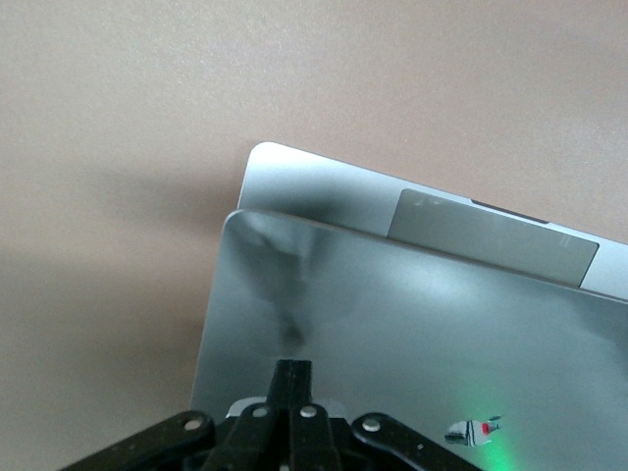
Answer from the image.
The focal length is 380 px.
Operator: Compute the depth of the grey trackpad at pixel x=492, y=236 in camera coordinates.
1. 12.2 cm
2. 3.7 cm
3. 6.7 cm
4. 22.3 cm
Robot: 4.
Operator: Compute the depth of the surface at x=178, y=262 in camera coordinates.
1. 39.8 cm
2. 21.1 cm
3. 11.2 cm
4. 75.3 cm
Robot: 2.
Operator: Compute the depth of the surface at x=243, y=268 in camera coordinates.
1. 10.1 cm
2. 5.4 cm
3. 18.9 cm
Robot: 3.
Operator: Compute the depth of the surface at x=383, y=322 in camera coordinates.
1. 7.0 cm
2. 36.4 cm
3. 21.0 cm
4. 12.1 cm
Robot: 3.
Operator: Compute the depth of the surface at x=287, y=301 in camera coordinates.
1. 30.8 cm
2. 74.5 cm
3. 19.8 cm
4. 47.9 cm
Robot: 3.
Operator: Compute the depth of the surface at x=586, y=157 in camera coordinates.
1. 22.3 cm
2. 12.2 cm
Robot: 1.
